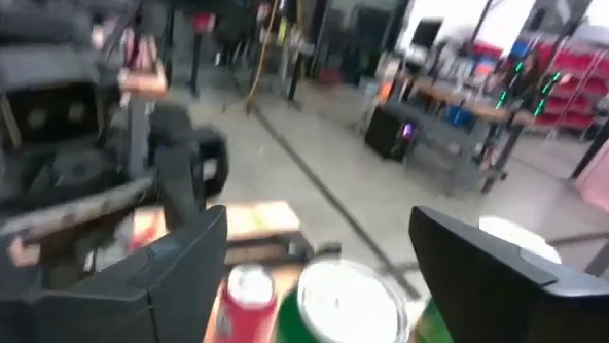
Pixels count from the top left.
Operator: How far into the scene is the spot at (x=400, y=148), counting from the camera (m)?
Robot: 3.47 m.
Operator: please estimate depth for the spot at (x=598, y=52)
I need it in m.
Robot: 4.65 m.
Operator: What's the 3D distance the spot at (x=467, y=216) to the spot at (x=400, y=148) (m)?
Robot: 0.97 m.
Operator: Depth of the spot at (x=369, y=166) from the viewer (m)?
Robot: 3.28 m.
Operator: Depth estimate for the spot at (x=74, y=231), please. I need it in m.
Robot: 0.20 m.
